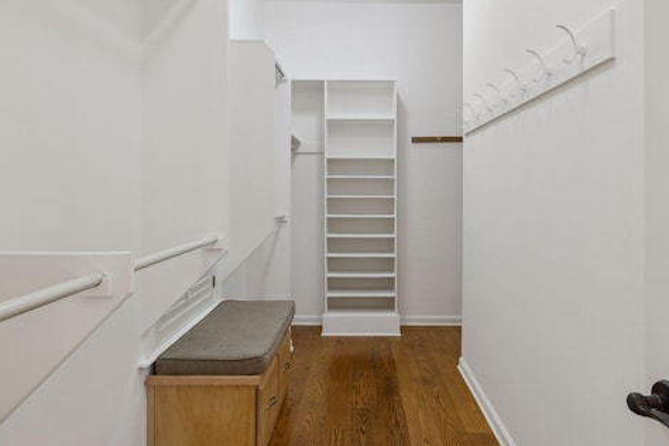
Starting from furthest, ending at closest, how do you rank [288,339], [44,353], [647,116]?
[288,339], [44,353], [647,116]

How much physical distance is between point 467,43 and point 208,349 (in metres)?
2.32

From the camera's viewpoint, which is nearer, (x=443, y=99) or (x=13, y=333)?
(x=13, y=333)

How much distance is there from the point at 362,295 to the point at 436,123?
5.70ft

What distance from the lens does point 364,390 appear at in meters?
2.63

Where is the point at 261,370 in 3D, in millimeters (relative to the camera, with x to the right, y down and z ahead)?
(-302, 625, 1829)

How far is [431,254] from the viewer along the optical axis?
3848mm

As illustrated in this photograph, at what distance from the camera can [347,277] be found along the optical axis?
371 centimetres

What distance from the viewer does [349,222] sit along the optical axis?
386cm

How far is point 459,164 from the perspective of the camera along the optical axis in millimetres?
3782

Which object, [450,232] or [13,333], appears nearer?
[13,333]

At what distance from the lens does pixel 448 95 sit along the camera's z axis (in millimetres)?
3764

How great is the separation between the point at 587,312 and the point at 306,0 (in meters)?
3.57

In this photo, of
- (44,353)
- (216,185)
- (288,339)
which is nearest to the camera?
(44,353)

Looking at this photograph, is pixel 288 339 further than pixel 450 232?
No

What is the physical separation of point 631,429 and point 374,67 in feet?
11.2

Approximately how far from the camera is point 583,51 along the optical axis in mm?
1156

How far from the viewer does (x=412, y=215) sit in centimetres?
383

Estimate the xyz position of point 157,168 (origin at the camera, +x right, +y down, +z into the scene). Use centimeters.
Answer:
(-68, -22, 165)

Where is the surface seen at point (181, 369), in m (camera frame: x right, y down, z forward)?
(-0.62, 0.60, 1.79)

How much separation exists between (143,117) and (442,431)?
2.03 m

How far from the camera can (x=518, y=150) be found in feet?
5.79

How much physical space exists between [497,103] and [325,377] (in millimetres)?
2031
